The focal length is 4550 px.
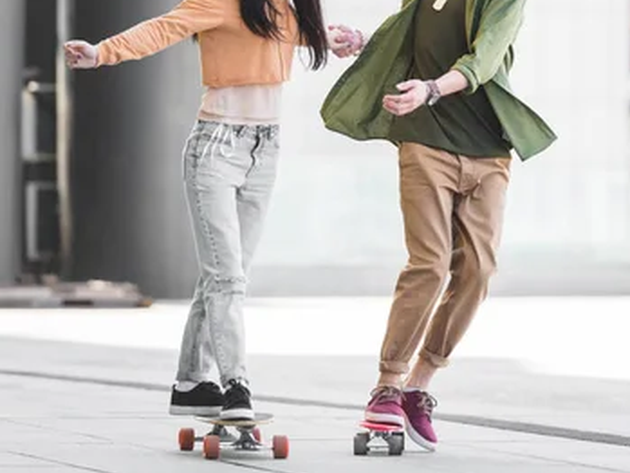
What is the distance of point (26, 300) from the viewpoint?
3734 cm

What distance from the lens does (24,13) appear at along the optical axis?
39090 millimetres

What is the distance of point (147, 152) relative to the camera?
126 ft

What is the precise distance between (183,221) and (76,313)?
267 cm

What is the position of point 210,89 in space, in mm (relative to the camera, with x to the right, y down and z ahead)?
(-360, -506, 15638)

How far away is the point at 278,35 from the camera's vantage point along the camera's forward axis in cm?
1560

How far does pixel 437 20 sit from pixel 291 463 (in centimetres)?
173

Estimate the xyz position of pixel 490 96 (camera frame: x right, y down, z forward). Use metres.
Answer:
(0.60, -0.48, 15.58)

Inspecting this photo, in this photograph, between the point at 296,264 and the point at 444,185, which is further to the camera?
the point at 296,264

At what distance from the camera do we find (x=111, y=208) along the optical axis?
38.4 meters

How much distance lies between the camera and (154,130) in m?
38.6

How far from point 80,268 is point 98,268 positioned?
173 millimetres

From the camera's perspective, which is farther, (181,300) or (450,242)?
(181,300)

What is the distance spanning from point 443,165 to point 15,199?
23.1 m

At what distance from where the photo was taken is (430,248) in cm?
1553

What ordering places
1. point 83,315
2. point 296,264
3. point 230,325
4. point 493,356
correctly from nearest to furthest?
point 230,325
point 493,356
point 83,315
point 296,264

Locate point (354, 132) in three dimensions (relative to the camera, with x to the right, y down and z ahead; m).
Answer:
(0.14, -0.36, 15.83)

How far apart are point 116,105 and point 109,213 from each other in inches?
36.7

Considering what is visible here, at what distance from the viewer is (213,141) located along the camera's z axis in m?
15.4

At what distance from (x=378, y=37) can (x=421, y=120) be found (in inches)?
17.2

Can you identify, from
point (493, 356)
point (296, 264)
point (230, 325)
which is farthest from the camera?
point (296, 264)

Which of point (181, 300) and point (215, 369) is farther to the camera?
point (181, 300)

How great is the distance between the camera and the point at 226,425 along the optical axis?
601 inches
